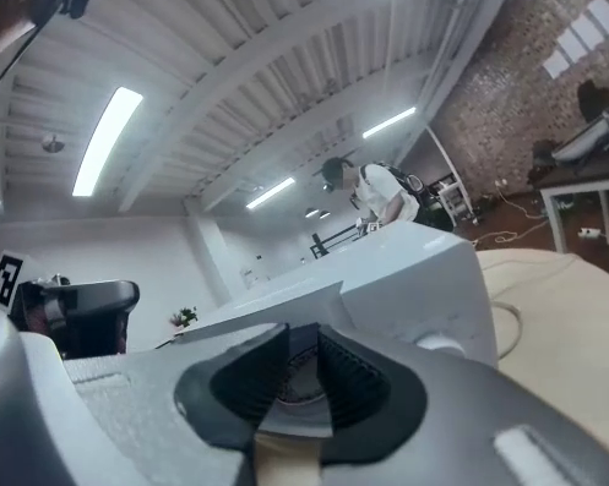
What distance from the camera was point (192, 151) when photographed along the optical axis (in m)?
2.228

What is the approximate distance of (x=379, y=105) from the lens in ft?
10.388

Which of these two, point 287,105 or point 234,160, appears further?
point 234,160

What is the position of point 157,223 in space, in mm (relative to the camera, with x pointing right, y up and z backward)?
(-2451, 313, -2611)

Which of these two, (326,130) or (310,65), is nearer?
(310,65)

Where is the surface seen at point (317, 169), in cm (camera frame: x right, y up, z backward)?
(34.4, 186.3, -449.4)

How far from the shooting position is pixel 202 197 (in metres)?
3.386

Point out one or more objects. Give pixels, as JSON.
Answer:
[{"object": "plate", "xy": [300, 383]}]

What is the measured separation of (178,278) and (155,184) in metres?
1.539

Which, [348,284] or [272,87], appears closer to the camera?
[348,284]

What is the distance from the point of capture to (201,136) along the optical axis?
6.766 feet

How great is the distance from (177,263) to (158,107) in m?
2.272

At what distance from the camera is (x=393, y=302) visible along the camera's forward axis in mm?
116

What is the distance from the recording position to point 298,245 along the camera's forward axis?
518.4 centimetres

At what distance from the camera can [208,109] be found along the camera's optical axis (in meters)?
1.451

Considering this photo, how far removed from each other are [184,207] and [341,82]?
3526 millimetres

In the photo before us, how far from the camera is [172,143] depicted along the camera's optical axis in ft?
5.183

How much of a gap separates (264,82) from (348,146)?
3024 mm
